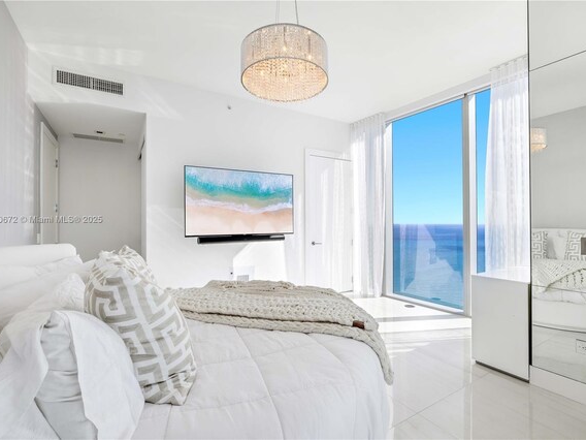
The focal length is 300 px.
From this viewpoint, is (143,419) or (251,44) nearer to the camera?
(143,419)

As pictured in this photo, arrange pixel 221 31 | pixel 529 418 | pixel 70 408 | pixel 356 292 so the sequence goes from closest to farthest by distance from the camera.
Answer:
pixel 70 408 → pixel 529 418 → pixel 221 31 → pixel 356 292

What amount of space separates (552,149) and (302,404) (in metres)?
2.30

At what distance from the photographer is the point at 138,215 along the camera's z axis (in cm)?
433

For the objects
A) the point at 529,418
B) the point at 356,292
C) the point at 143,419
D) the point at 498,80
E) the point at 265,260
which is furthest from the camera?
the point at 356,292

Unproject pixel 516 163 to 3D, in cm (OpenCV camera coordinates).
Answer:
(217, -55, 280)

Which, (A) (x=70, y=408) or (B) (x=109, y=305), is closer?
(A) (x=70, y=408)

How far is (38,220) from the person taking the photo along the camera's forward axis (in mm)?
3061

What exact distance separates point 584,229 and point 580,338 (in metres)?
0.70

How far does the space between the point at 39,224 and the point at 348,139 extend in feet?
13.4

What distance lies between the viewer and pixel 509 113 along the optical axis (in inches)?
112

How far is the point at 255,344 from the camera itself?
1.28 m

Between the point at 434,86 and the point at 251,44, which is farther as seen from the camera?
the point at 434,86

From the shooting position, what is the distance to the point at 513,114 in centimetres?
282

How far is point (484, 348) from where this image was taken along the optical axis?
2.30m

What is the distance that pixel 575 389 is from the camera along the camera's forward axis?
1.85 metres

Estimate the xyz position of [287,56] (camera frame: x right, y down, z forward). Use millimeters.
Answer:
(-27, -882, 1593)

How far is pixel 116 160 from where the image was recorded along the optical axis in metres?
4.22

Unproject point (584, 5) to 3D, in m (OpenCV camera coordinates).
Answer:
(1.81, -1.33, 1.79)

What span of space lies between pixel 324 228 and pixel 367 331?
3025 mm

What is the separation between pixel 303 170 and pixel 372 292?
2.07 meters

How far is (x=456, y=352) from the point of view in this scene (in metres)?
2.54

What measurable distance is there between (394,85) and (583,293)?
2.63 metres
